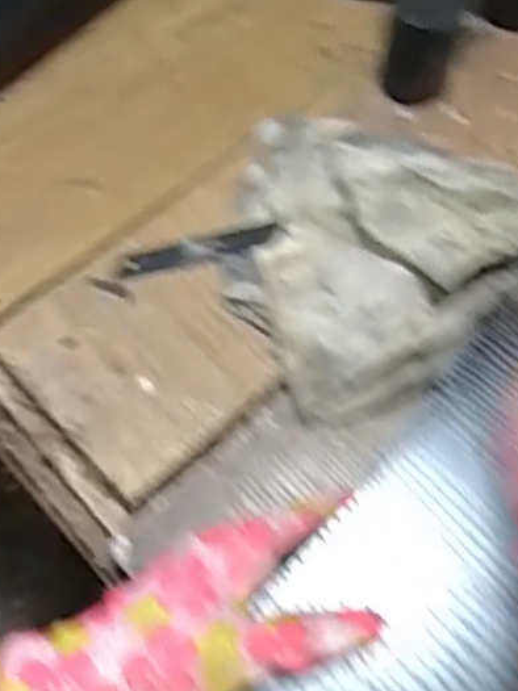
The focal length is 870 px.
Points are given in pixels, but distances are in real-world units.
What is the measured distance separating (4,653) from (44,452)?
0.17 meters

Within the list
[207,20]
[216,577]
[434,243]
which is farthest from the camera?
[207,20]

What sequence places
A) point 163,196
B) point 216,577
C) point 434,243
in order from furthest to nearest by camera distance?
point 163,196, point 434,243, point 216,577

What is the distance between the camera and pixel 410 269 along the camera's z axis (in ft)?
1.59

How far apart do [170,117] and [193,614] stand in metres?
0.33

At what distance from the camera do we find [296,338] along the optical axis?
0.48m

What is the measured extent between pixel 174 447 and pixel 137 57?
25.9 cm

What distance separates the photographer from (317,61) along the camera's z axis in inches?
22.75

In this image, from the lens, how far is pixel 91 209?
20.63 inches

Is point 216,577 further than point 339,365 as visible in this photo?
No

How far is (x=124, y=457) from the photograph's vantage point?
0.46 m

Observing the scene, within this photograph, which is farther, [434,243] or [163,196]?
[163,196]

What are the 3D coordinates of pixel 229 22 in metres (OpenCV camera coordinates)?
(-0.019, -0.216, 0.589)

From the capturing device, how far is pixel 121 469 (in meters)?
0.46

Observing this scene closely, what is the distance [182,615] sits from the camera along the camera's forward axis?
1.057 ft

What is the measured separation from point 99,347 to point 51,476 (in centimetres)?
7.5

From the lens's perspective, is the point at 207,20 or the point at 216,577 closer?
the point at 216,577

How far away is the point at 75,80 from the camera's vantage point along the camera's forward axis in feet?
1.83

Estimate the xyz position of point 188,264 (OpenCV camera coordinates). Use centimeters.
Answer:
(-4.0, -4.7, 50.7)

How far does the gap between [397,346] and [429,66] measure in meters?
0.19

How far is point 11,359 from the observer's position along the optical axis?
48.6 cm

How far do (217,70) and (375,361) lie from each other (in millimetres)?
233

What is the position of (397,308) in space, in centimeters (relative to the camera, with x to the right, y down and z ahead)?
(7.8, -2.1, 48.6)
